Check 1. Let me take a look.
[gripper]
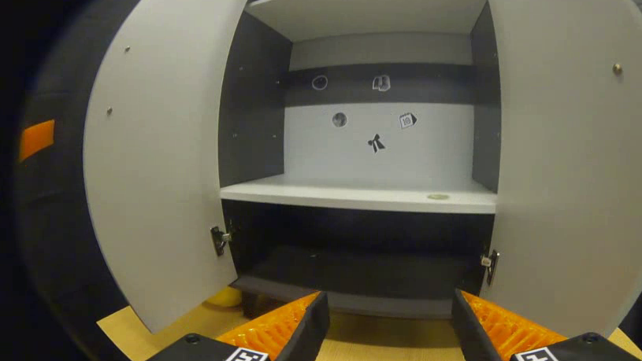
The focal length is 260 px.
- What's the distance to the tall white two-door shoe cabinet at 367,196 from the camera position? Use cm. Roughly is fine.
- The tall white two-door shoe cabinet at 367,196 sits about 40 centimeters away.
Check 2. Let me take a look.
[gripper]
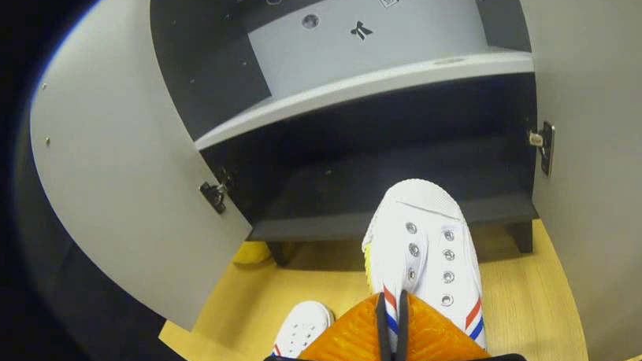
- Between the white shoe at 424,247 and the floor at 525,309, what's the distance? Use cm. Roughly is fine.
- Around 27 centimeters, point to point.
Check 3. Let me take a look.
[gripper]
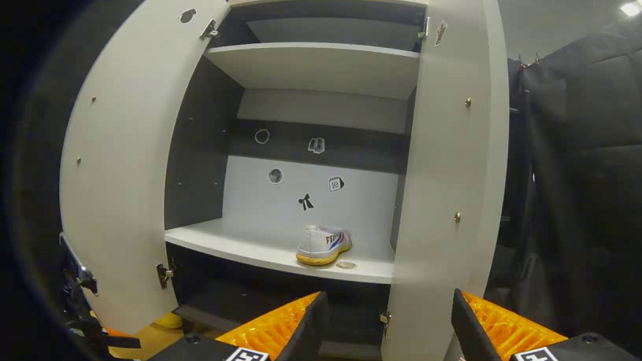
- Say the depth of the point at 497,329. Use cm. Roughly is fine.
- 7 centimeters or so.
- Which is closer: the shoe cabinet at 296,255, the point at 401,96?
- Should be the shoe cabinet at 296,255.
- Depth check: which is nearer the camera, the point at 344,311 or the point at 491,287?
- The point at 344,311.
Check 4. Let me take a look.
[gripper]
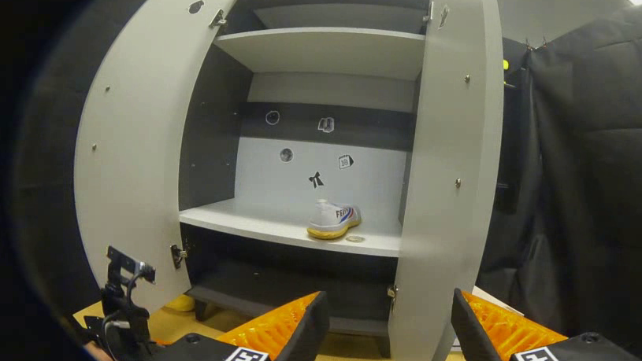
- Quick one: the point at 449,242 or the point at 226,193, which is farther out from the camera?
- Looks like the point at 226,193.
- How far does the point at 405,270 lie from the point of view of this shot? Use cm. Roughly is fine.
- 35 centimeters from the camera.
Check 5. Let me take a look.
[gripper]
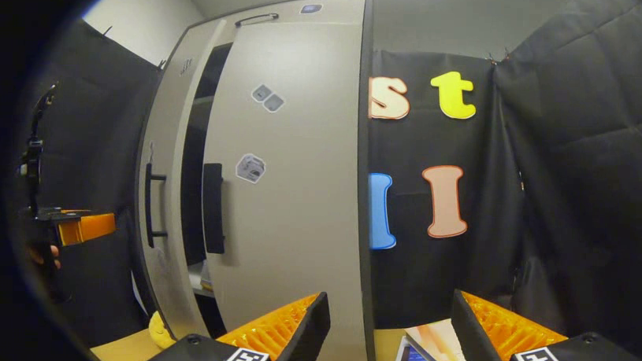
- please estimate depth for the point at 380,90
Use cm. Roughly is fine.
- 102 centimeters or so.
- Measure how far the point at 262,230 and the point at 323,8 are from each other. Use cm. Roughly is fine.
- approx 55 centimeters
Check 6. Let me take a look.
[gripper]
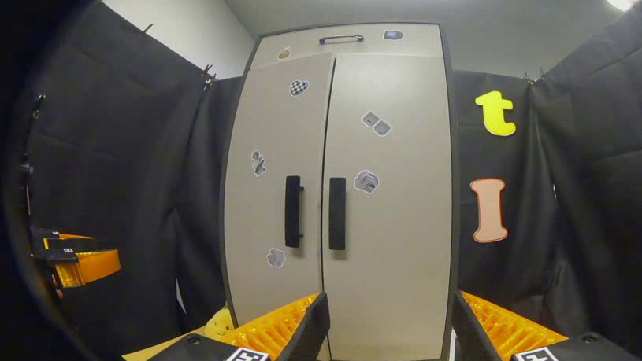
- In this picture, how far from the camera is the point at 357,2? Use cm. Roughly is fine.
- Depth: 154 centimeters.
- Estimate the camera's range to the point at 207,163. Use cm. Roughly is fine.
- Roughly 112 centimeters from the viewpoint.
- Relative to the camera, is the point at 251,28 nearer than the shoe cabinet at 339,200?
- Nope
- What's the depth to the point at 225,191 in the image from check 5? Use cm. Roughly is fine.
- 41 centimeters, roughly.
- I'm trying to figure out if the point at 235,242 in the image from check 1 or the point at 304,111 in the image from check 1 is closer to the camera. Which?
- That would be the point at 235,242 in the image from check 1.
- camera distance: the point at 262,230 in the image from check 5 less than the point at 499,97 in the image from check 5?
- Yep
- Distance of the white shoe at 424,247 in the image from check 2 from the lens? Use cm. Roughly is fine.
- Roughly 14 centimeters from the viewpoint.
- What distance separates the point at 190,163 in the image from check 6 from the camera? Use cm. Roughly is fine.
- 113 centimeters, roughly.
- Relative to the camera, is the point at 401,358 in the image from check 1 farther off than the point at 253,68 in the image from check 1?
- Nope
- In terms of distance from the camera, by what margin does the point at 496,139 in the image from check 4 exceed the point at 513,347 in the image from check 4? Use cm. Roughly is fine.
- That's about 8 centimeters.
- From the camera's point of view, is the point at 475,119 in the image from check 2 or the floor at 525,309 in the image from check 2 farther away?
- The point at 475,119 in the image from check 2, I'd say.
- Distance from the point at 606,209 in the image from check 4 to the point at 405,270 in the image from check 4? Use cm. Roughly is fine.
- That's roughly 71 centimeters.
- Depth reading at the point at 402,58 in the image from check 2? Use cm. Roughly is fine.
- The camera is 42 centimeters from the point at 402,58 in the image from check 2.
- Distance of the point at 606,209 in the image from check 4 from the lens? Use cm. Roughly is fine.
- Approximately 37 centimeters.
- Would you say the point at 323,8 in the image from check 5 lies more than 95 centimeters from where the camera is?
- Nope
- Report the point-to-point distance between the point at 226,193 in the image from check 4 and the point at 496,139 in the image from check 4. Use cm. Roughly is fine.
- Around 69 centimeters, point to point.
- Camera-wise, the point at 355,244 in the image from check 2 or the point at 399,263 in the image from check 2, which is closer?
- The point at 399,263 in the image from check 2 is nearer the lens.
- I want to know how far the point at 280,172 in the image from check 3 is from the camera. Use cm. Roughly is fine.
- That's 68 centimeters.
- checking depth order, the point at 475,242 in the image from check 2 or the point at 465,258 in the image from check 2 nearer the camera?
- The point at 465,258 in the image from check 2 is nearer the lens.
